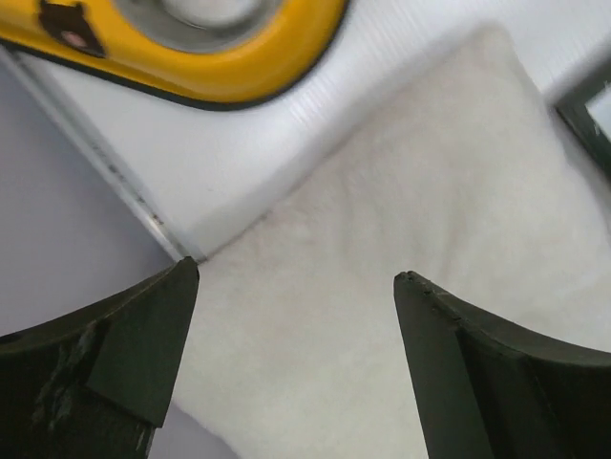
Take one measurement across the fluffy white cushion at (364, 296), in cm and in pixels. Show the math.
Real size ~ 33.1 cm
Edge pixels: (181, 404), (578, 172)
Size in the image = sqrt((578 - 181)**2 + (404 - 172)**2) = 460 px
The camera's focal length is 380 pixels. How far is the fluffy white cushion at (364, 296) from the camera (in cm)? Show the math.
Distance = focal length * real size / size in the image = 380 * 33.1 / 460 = 27.3 cm
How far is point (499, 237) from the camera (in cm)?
24.1
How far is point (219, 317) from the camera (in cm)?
27.2
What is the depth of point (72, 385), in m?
0.076
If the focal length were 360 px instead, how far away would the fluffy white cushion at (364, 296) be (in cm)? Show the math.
Distance = focal length * real size / size in the image = 360 * 33.1 / 460 = 25.9 cm
